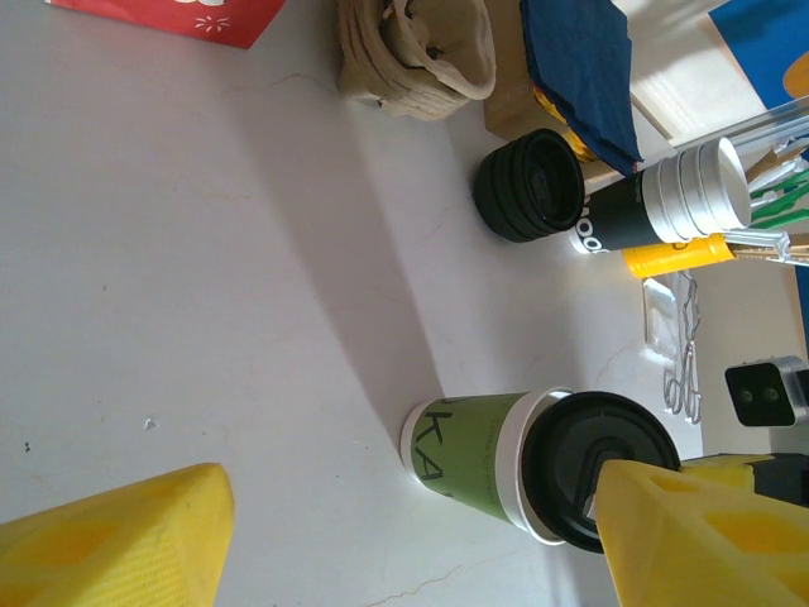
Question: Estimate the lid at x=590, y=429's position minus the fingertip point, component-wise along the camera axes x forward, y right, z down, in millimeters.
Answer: [183, 102, 36]

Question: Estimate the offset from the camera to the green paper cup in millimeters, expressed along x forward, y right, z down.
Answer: [299, 34, 85]

